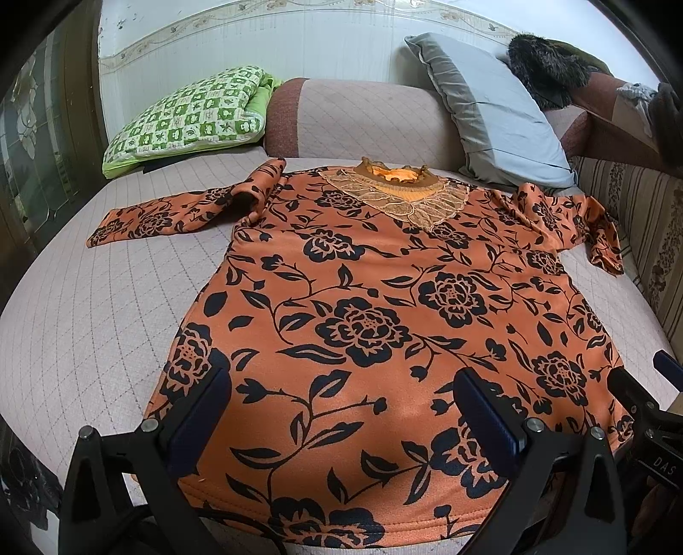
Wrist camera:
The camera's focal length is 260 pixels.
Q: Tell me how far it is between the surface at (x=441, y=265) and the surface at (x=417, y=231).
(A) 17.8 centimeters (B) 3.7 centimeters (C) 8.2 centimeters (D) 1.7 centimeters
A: C
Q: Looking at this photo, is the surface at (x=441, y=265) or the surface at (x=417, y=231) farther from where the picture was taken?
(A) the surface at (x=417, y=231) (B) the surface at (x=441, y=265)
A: A
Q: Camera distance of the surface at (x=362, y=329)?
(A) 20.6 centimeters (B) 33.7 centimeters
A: A
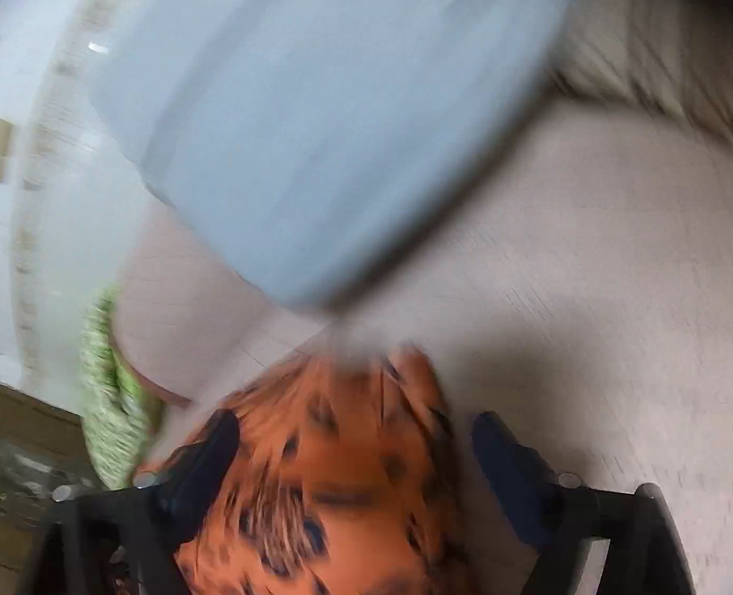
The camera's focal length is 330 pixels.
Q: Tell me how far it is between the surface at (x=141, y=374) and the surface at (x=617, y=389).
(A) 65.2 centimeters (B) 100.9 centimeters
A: A
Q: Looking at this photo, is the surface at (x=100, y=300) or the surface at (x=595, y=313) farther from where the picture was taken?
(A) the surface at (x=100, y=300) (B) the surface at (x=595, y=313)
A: A
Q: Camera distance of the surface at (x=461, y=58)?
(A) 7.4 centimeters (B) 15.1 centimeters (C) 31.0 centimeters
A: B
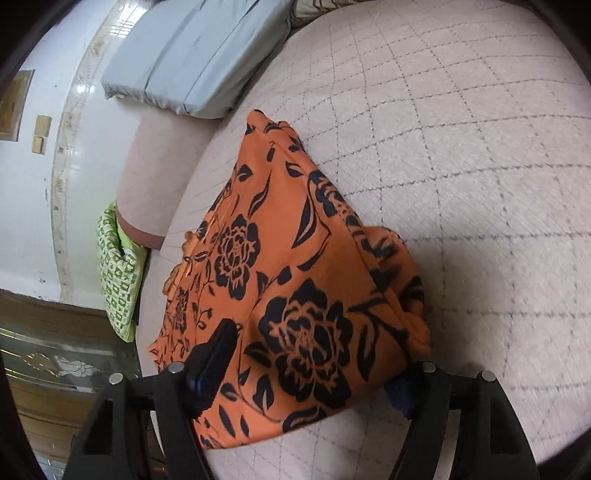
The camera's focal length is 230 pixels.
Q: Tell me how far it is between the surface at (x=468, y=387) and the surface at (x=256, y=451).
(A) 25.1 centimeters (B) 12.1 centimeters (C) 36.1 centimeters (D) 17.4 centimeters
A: D
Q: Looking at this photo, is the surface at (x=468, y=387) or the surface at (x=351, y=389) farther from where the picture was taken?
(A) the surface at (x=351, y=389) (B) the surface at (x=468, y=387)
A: A
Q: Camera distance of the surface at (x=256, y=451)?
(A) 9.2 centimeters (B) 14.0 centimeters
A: B
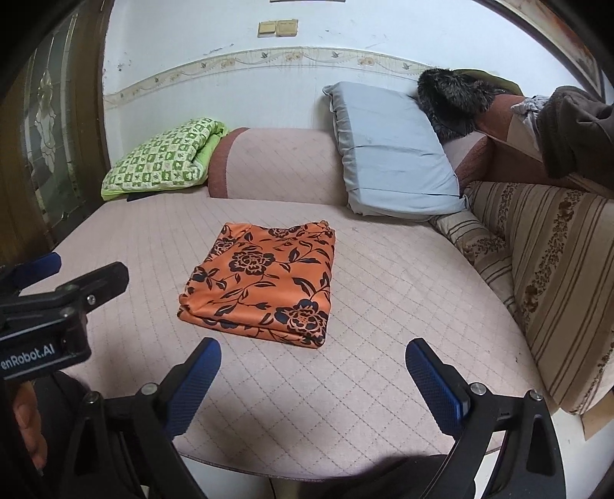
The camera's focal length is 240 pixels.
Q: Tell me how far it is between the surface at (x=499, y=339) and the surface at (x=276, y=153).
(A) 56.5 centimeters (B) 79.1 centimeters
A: B
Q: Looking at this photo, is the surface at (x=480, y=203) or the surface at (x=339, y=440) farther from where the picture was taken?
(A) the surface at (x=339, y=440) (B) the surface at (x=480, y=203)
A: B
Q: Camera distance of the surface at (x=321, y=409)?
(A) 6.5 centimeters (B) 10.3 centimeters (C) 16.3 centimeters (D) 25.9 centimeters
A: D
